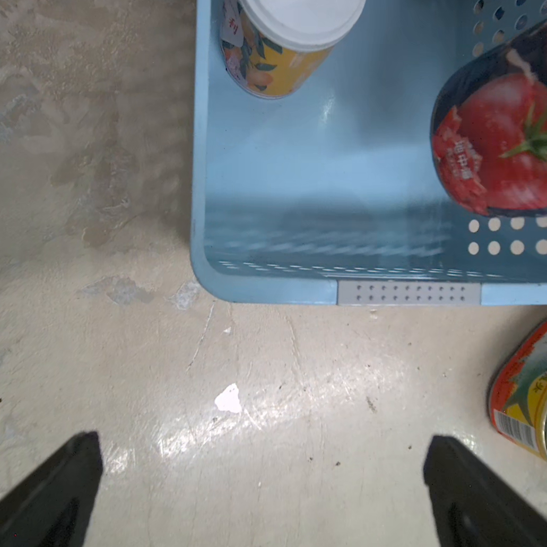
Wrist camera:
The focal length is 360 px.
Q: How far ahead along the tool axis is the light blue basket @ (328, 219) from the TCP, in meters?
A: 0.167 meters.
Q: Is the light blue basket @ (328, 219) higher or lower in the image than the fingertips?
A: Higher.
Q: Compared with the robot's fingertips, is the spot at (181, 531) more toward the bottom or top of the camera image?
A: Bottom.
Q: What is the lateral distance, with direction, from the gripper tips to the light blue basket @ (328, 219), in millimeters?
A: Right 38 millimeters.
